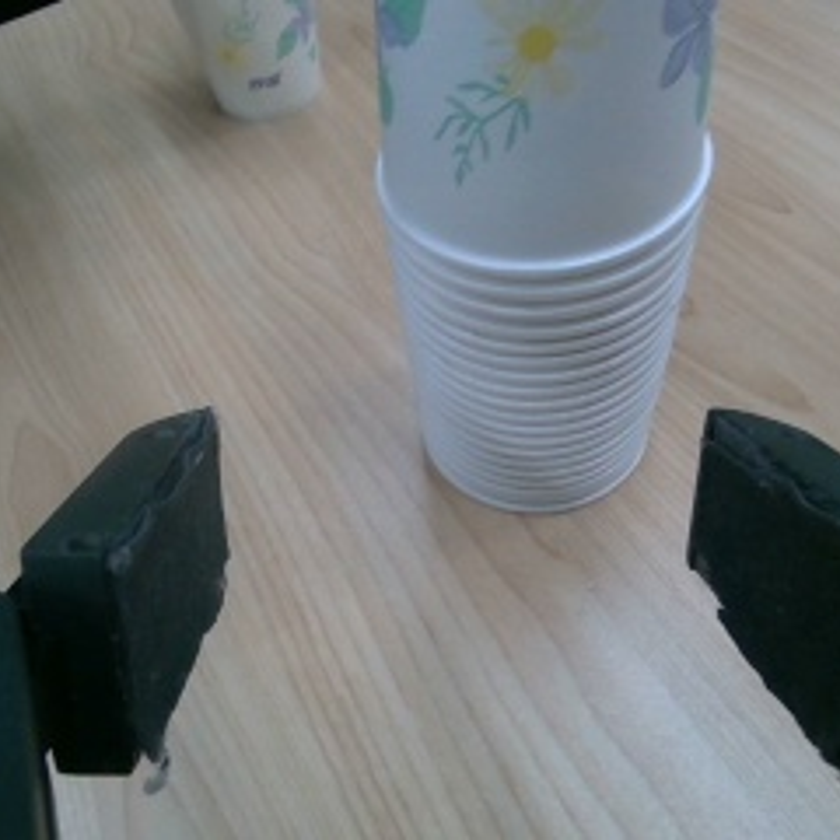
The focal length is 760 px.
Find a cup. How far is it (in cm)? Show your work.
Location: (253, 36)
Edge pixels: (201, 59), (316, 59)
Span in the image = 316 - 201 = 115 px
Actual span ~ 5.3 cm
Distance = focal length * actual span / span in the image = 760 * 5.3 / 115 = 35.0 cm
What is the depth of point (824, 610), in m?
0.07
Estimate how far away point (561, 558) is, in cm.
22.0
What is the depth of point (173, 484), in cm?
8.3
